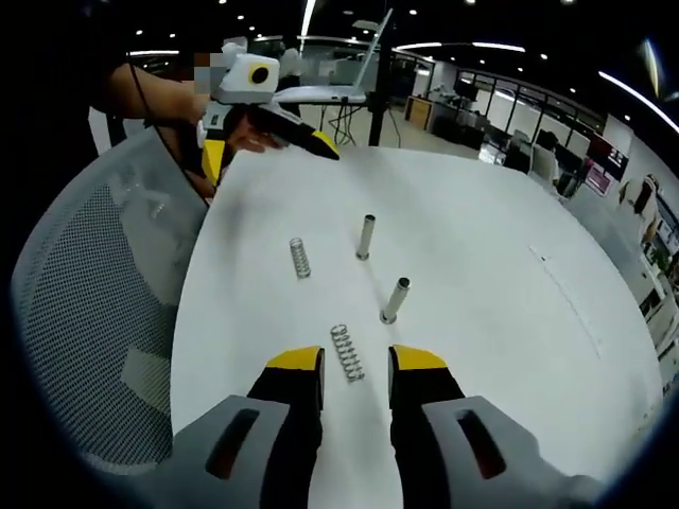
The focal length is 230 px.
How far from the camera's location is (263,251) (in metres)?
0.264

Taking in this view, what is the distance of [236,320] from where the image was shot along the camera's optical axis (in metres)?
0.192

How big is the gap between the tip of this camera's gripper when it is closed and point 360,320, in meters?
0.087

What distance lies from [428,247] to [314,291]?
0.172 m

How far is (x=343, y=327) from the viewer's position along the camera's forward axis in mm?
204

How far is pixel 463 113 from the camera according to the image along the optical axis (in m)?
3.850

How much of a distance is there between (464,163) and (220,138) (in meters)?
0.737

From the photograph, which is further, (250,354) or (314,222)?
(314,222)

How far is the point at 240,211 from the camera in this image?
0.320 metres

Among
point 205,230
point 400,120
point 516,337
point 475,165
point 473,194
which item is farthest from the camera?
point 400,120

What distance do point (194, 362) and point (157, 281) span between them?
0.365 ft

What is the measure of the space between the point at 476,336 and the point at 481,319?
26mm

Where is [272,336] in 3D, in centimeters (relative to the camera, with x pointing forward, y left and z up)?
(18.7, 7.0, -7.9)

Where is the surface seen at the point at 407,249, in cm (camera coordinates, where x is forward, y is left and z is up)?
(29.7, -8.1, 0.1)

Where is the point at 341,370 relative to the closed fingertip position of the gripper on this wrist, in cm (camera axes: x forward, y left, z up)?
(4.7, 1.0, -4.1)

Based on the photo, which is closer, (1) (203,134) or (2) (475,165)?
(1) (203,134)

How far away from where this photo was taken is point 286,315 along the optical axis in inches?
8.10

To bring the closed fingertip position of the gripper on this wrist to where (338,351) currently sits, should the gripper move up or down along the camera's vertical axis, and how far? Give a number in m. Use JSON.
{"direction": "down", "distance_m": 0.028}

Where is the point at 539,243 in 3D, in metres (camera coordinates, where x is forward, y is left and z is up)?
(0.370, -0.431, 0.015)

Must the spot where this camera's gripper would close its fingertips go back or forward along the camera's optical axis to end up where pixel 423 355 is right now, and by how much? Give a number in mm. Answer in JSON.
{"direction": "back", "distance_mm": 36}

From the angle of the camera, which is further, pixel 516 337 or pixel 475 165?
pixel 475 165

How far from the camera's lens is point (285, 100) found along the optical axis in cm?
43.2

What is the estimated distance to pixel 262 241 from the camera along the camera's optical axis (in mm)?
277

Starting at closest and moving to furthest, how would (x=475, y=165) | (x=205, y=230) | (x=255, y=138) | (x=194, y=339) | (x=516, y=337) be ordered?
(x=194, y=339)
(x=516, y=337)
(x=255, y=138)
(x=205, y=230)
(x=475, y=165)

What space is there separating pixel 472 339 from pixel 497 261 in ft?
0.538

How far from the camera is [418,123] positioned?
438.0 cm

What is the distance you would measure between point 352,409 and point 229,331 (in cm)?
13.2
